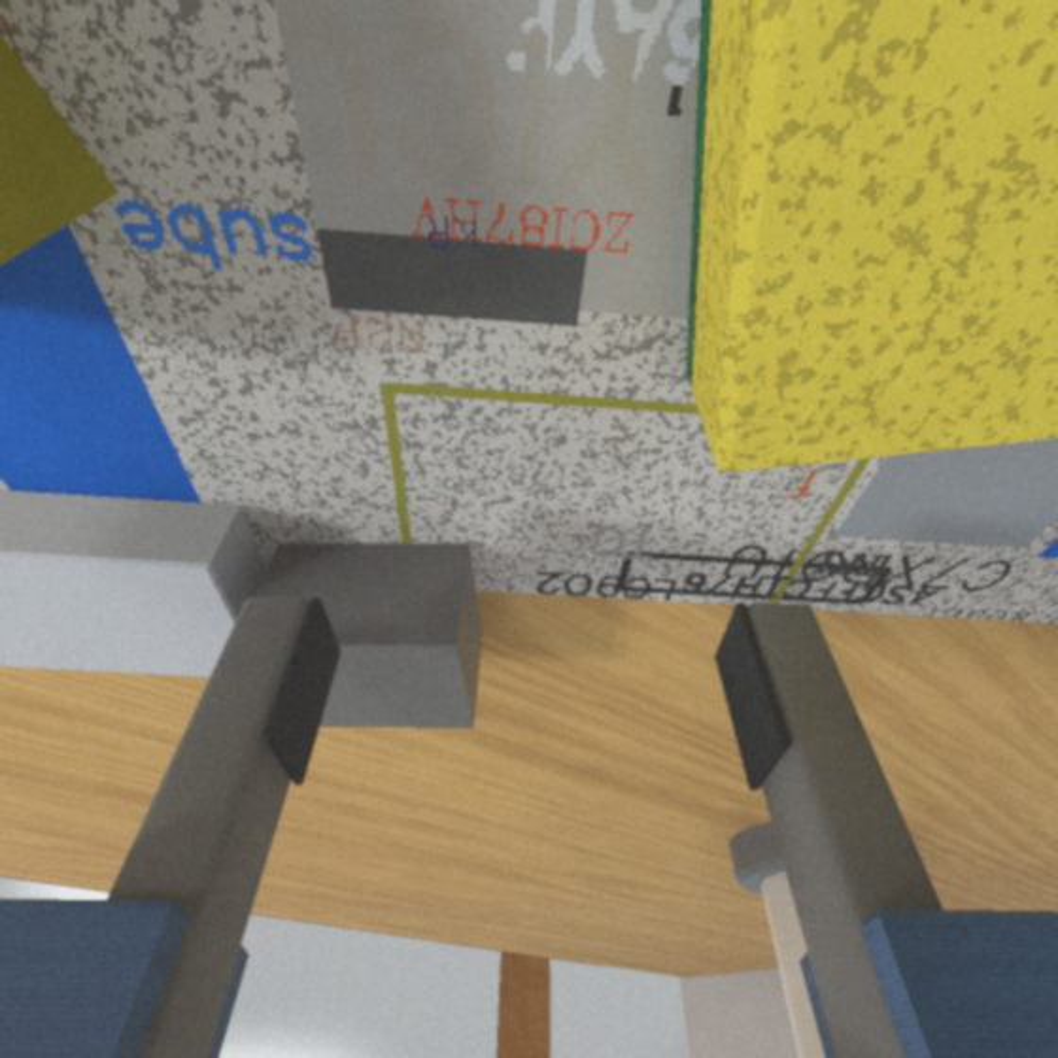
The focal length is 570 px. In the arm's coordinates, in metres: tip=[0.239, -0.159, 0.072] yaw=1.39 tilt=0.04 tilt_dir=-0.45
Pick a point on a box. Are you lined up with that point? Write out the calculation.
Box: at (121, 582)
Where the gripper would land: (531, 499)
Offset right in the image ~ -0.097 m
Offset up in the image ~ -0.010 m
Image right, in the arm's axes = (cos(yaw), sin(yaw)) = (cos(1.39), sin(1.39)) = (0.180, 0.984)
Image up, in the arm's axes = (-sin(yaw), cos(yaw)) = (-0.984, 0.180)
Move = offset right * image right + offset up * image up = -0.097 * (0.180, 0.984) + (-0.010) * (-0.984, 0.180) = (-0.008, -0.097) m
Goal = tip + move = (0.239, -0.159) + (-0.008, -0.097) = (0.231, -0.256) m
Length of the move = sqrt((-0.008)**2 + (-0.097)**2) = 0.097 m
Lined up (within 0.02 m)? 0.097 >= 0.02, so no
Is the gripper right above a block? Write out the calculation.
Block: at (392, 628)
Where the gripper would land: (531, 499)
Offset right in the image ~ -0.032 m
Offset up in the image ~ -0.017 m
Image right, in the arm's axes = (cos(yaw), sin(yaw)) = (cos(1.39), sin(1.39)) = (0.180, 0.984)
Image up, in the arm's axes = (-sin(yaw), cos(yaw)) = (-0.984, 0.180)
Move = offset right * image right + offset up * image up = -0.032 * (0.180, 0.984) + (-0.017) * (-0.984, 0.180) = (0.011, -0.035) m
Goal = tip + move = (0.239, -0.159) + (0.011, -0.035) = (0.250, -0.194) m
Length of the move = sqrt(0.011**2 + (-0.035)**2) = 0.037 m
Lined up (within 0.02 m)? 0.037 >= 0.02, so no
